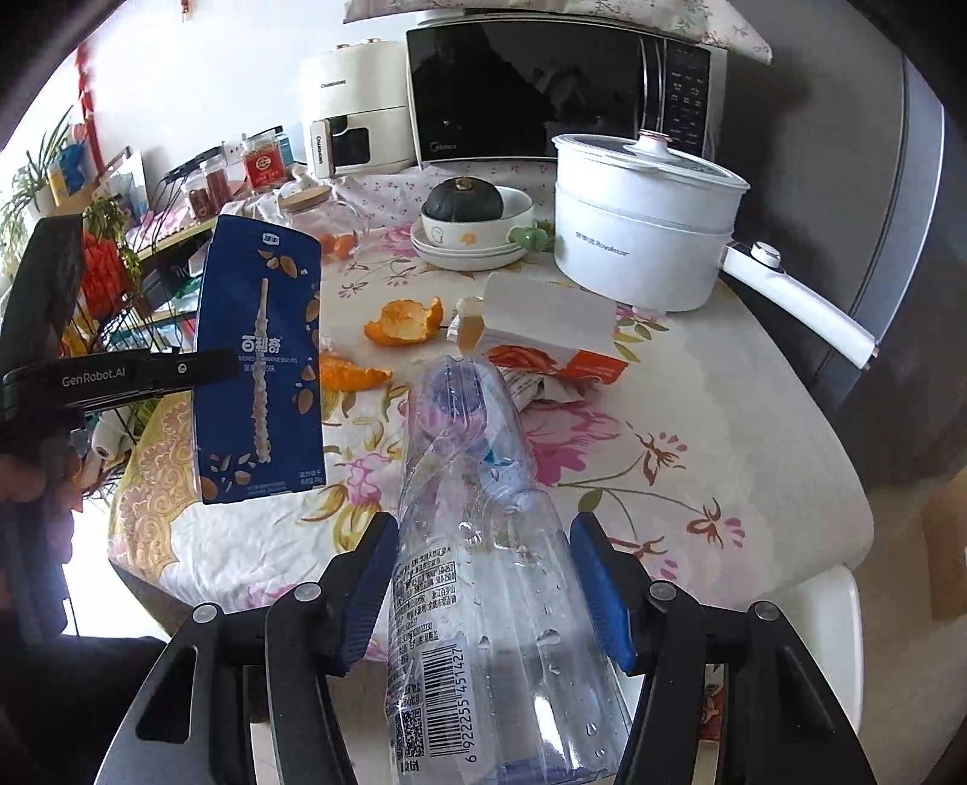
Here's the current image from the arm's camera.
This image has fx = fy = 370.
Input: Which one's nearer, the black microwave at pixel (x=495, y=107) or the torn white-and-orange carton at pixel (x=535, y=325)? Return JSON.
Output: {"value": "torn white-and-orange carton"}
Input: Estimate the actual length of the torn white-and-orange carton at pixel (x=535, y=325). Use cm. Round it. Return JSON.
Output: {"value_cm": 12}
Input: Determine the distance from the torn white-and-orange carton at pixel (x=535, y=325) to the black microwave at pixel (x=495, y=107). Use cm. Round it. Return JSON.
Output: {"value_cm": 41}
